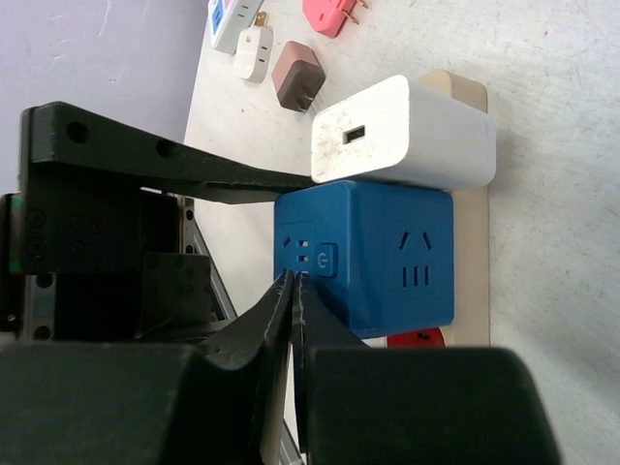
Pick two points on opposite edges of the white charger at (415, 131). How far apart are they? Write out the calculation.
True size ≈ 7.6 cm
Edges: (312, 126), (495, 136)
Apparent size = sqrt((495 - 312)^2 + (136 - 126)^2) = 183 px
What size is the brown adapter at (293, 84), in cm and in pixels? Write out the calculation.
True size ≈ 5.5 cm
Edges: (282, 106), (311, 49)
Apparent size = sqrt((311 - 282)^2 + (106 - 49)^2) = 64 px
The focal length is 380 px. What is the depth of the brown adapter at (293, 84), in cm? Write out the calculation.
Distance from the camera = focal length * true size / apparent size = 380 * 5.5 / 64 = 32.7 cm
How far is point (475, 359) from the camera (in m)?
0.03
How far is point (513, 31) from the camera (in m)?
0.18
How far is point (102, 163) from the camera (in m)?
0.14
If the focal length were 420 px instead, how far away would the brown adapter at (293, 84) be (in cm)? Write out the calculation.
Distance from the camera = focal length * true size / apparent size = 420 * 5.5 / 64 = 36.1 cm
